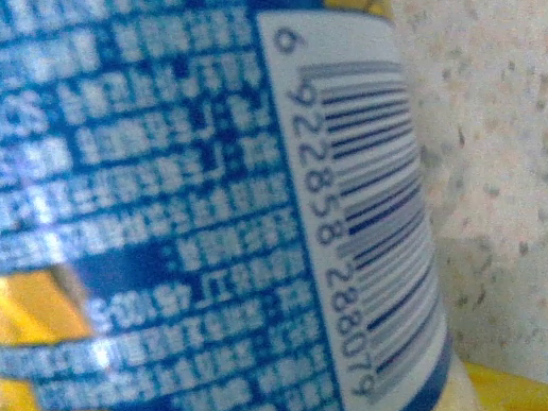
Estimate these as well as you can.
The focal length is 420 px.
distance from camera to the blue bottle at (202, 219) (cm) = 4.7
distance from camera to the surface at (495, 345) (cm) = 8.6
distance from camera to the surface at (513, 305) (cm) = 8.4
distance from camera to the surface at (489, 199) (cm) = 8.1
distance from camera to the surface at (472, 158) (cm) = 8.0
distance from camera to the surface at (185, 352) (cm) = 4.8
